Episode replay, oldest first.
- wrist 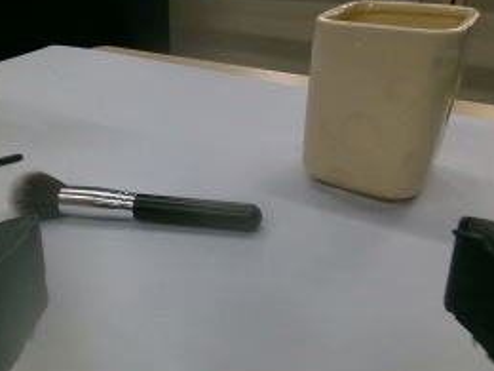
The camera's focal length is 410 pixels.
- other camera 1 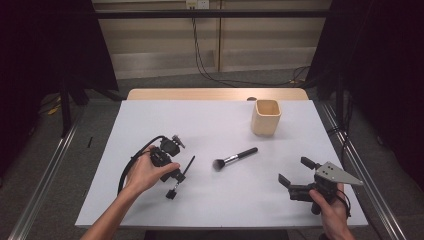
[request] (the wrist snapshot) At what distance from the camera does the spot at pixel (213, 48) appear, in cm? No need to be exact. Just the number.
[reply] 174
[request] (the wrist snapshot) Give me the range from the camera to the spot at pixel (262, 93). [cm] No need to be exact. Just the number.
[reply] 46
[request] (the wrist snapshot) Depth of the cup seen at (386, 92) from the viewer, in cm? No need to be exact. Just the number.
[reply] 24
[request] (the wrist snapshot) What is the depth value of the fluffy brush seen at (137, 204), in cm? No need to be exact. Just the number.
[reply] 25
